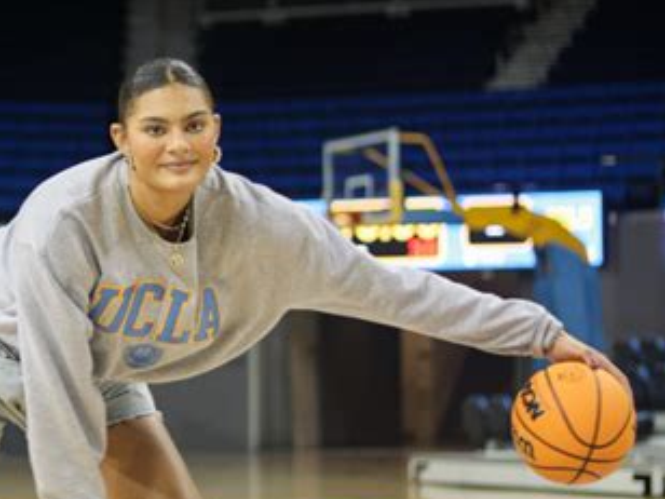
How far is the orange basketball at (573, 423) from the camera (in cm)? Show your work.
Edges: (510, 423), (636, 423)
Actual size ~ 25.0 cm
Size in the image = 636 - 510 = 126 px
Focal length ~ 2060 px
Distance from the camera = focal length * actual size / size in the image = 2060 * 25.0 / 126 = 408.7 cm
